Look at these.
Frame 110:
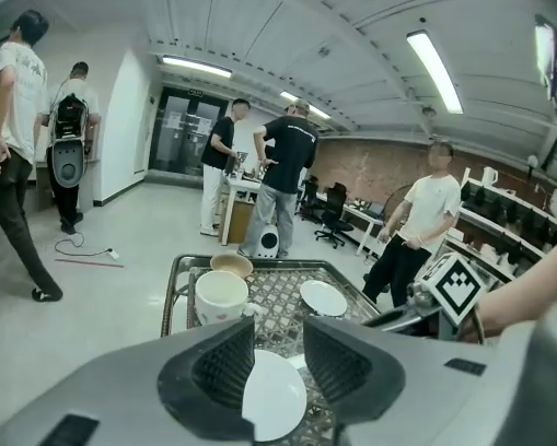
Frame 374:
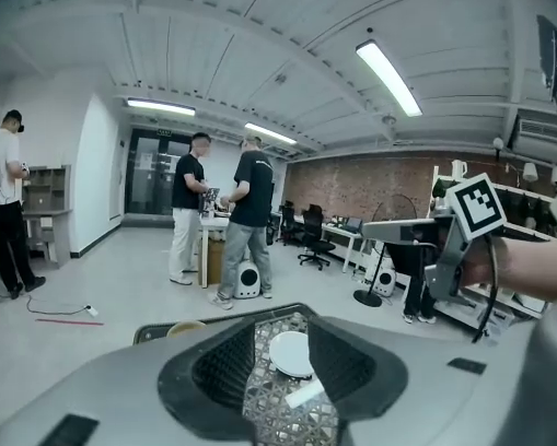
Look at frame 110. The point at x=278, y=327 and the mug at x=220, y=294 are 0.16 meters apart.
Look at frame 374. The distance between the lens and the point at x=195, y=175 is 1.69 meters.
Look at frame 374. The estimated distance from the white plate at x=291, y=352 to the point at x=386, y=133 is 3.59 meters.
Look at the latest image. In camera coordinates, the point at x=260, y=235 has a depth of 1.59 meters.
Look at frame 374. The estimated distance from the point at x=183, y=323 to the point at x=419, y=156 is 3.88 meters.
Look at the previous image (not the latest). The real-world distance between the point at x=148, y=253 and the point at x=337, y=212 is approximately 3.18 meters.
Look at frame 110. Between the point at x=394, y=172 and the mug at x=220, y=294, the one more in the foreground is the mug at x=220, y=294.
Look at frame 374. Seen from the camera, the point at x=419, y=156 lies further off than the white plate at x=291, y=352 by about 2.06 meters.
